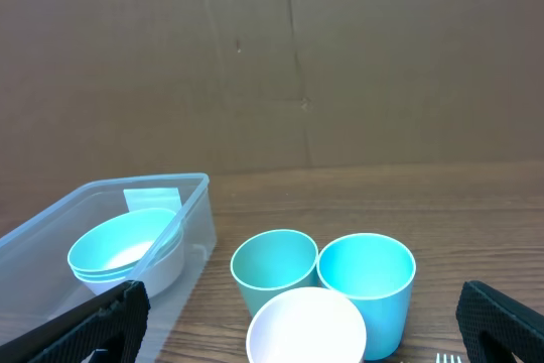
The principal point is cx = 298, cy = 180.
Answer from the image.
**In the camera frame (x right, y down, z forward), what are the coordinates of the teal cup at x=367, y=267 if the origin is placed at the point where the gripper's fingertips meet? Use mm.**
(63, 44, 201)

